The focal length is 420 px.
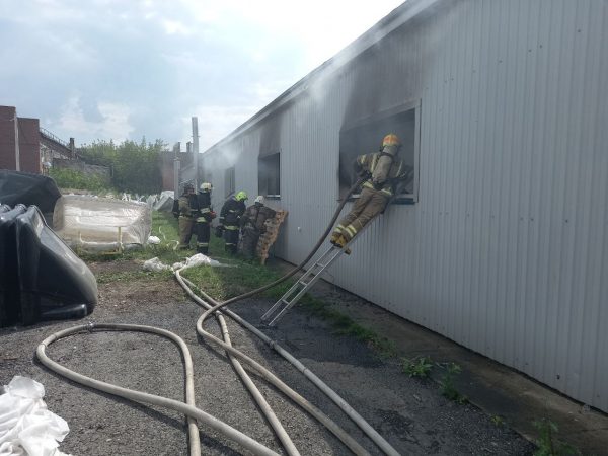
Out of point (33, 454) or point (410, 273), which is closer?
point (33, 454)

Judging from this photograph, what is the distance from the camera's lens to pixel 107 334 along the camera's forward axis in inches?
179

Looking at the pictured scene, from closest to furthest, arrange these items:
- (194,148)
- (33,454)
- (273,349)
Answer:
1. (33,454)
2. (273,349)
3. (194,148)

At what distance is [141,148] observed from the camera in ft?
150

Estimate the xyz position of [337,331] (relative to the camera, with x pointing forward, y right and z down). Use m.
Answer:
(4.70, 0.38, 1.16)

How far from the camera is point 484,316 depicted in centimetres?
387

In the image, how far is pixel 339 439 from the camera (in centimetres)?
254

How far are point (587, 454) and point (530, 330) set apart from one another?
111 centimetres

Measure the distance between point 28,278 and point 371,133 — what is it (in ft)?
16.3

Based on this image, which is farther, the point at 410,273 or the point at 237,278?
the point at 237,278

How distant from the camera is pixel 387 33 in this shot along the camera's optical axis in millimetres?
5141

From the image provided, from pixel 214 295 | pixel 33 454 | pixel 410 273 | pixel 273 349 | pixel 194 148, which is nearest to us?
pixel 33 454

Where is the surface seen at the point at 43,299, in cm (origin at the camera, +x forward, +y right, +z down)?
(478, -295, 81)

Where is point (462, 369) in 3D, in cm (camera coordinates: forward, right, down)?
(365, 137, 122)

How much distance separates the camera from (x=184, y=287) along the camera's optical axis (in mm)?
6445

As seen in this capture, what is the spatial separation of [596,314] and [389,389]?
1.54 metres

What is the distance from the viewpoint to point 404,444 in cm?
256

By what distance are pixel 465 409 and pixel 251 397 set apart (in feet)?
5.00

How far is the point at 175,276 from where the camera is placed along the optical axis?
24.0ft

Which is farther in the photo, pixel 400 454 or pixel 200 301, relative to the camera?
pixel 200 301

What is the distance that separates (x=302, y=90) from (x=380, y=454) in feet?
22.0

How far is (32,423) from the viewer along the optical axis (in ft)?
7.81

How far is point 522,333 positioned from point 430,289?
1.26 metres
